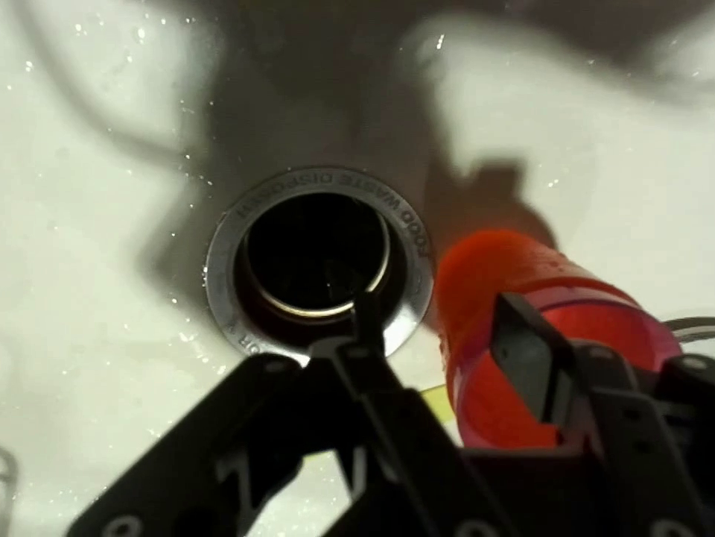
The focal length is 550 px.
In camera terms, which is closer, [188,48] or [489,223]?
[188,48]

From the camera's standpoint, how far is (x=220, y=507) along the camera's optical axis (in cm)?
8.2

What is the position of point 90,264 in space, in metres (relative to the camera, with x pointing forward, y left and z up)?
(0.245, 0.122, 0.002)

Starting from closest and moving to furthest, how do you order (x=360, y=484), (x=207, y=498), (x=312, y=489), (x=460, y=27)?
(x=207, y=498) → (x=360, y=484) → (x=460, y=27) → (x=312, y=489)

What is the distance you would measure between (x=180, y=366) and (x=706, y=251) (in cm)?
27.3

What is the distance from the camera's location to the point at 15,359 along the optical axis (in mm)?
256

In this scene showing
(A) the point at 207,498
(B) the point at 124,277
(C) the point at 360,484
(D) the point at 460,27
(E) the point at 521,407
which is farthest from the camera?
(B) the point at 124,277

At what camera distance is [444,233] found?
267mm

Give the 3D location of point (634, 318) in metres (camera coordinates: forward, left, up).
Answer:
(0.193, -0.096, -0.017)

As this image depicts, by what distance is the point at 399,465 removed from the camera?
8.3 centimetres

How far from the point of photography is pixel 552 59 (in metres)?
0.240

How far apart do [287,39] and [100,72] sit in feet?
0.250

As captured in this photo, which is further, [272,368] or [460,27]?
[460,27]

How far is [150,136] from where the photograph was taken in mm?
229

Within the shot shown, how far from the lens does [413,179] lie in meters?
0.254

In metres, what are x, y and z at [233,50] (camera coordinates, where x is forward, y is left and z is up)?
(0.221, 0.051, 0.089)

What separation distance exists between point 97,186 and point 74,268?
41mm

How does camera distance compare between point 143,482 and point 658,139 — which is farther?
point 658,139

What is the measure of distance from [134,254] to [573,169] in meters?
0.209

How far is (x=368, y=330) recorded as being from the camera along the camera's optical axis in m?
0.140

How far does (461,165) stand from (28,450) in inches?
10.21

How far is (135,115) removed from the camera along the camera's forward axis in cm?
22.4
